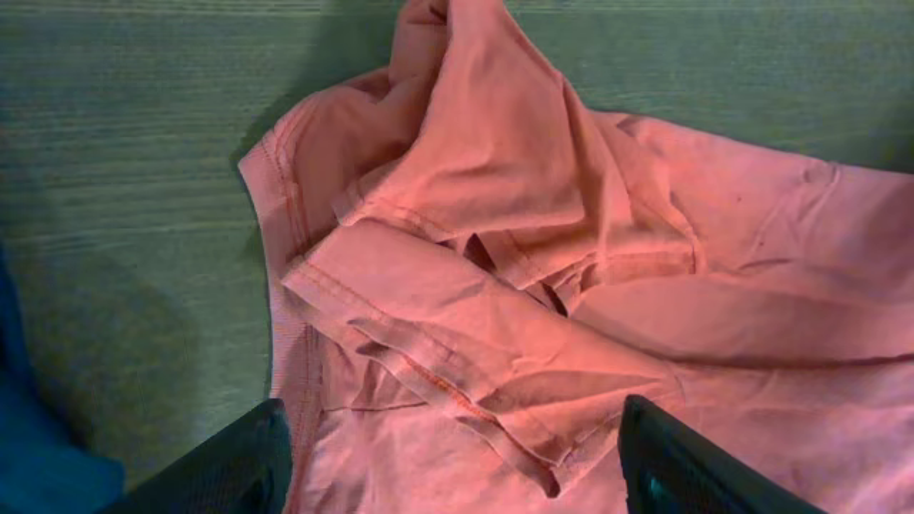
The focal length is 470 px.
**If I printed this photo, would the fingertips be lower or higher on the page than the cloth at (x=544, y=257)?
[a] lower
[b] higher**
a

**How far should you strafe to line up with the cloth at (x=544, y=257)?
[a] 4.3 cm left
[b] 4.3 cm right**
b

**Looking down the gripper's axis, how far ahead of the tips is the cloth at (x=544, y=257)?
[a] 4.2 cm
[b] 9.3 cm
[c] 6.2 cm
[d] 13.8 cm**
d

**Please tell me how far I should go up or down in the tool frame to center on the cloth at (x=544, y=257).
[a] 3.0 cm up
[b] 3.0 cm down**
b

